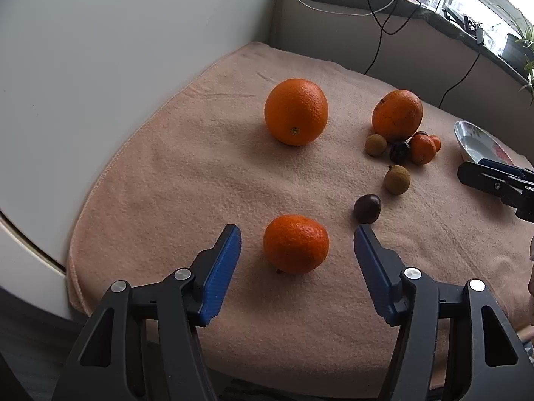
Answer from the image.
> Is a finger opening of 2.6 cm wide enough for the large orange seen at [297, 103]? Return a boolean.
False
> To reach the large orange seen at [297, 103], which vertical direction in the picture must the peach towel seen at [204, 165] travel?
up
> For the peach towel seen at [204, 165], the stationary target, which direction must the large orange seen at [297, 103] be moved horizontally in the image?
left
